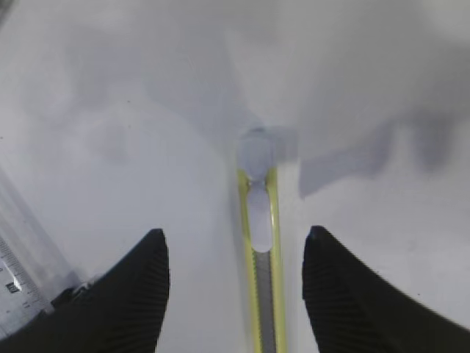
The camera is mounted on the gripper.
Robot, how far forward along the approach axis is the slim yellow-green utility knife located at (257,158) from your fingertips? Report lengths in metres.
around 0.024m

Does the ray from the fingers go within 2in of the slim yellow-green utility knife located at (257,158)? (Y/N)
Y

